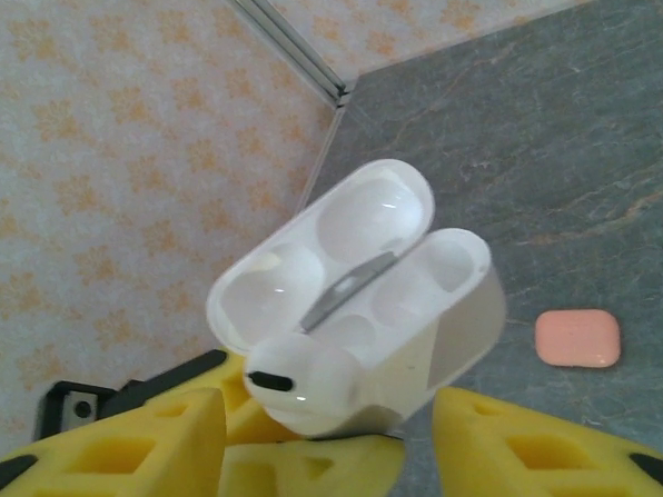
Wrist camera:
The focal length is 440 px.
Work out how far the white earbud at (300,381) is from the camera's viewpoint. Answer in a sentence. Answer: From the look of it, the white earbud at (300,381) is 8.7 centimeters from the camera.
Work out how far point (240,393) is from the camera's viewpoint. Answer in a sentence. Answer: From the look of it, point (240,393) is 11.2 centimeters from the camera.
Work out how far point (50,241) is from the camera's viewpoint. Answer in a sentence. Answer: From the look of it, point (50,241) is 54.4 centimeters from the camera.
Work out how far point (120,153) is from the camera's viewpoint. Answer in a sentence. Answer: From the look of it, point (120,153) is 59.6 centimeters from the camera.
Work out how far point (647,272) is from the camera's viewpoint. Answer in a sentence. Answer: From the look of it, point (647,272) is 34.5 centimeters from the camera.
Work out how far point (302,393) is from the camera's viewpoint. Answer in a sentence. Answer: From the look of it, point (302,393) is 8.7 centimeters from the camera.
I'd like the distance from the camera to point (385,376). Tell me briefly. Answer: The image puts point (385,376) at a depth of 9.1 centimeters.
What distance separates point (50,241) from the white earbud at (300,381)? Answer in a sentence. Answer: The straight-line distance between point (50,241) and the white earbud at (300,381) is 57.7 centimeters.
